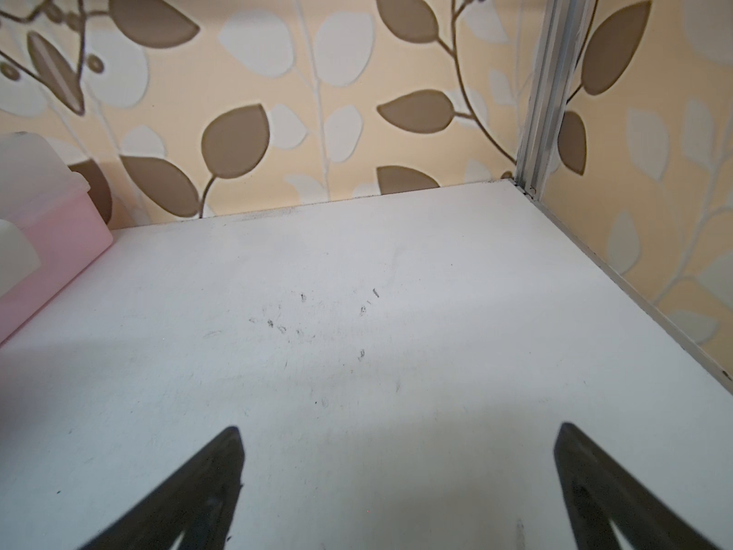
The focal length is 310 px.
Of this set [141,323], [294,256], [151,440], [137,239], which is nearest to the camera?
[151,440]

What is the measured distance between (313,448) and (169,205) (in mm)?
420

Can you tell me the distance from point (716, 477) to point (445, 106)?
0.427 metres

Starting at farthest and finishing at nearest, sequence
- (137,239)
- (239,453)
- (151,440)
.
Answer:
(137,239)
(151,440)
(239,453)

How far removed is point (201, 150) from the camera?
1.426 ft

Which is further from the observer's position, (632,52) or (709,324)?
(632,52)

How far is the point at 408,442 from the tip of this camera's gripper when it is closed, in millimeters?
113

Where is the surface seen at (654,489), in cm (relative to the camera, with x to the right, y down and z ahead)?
(15.9, 11.0, 16.0)

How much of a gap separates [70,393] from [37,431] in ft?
0.094

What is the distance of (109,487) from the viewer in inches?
7.87

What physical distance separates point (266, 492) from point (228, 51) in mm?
428

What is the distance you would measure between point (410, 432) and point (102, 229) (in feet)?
1.484

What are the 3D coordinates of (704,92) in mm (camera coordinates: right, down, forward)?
(273, -138, 228)

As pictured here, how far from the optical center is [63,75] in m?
0.383

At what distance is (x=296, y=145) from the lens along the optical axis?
0.437 m

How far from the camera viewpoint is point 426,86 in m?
0.407

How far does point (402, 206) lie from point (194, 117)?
0.292 m

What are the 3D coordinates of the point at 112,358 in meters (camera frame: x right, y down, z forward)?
(-0.217, 0.067, 0.281)

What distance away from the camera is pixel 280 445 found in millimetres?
205

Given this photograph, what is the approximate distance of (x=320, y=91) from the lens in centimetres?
40.4

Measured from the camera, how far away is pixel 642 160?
0.287 m

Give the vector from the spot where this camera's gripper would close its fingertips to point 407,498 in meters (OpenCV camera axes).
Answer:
(0.016, 0.067, 0.078)

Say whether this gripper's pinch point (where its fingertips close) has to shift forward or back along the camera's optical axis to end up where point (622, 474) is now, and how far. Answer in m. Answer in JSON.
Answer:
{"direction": "back", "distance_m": 0.025}

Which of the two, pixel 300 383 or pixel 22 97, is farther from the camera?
pixel 22 97

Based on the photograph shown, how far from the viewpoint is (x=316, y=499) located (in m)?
0.180

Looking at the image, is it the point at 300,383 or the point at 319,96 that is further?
the point at 319,96

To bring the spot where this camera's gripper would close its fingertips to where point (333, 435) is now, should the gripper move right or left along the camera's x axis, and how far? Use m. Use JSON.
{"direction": "left", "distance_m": 0.028}
